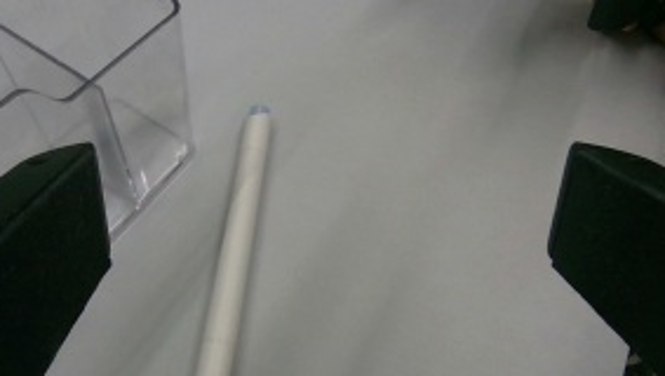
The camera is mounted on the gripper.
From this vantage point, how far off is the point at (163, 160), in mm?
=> ~227 mm
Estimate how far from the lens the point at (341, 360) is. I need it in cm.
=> ~20.7 cm
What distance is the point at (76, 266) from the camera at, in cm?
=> ~7.9 cm
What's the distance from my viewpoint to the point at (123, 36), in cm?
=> ~21.1 cm
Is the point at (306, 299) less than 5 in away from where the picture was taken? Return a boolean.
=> false
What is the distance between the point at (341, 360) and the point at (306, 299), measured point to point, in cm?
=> ~2.9 cm
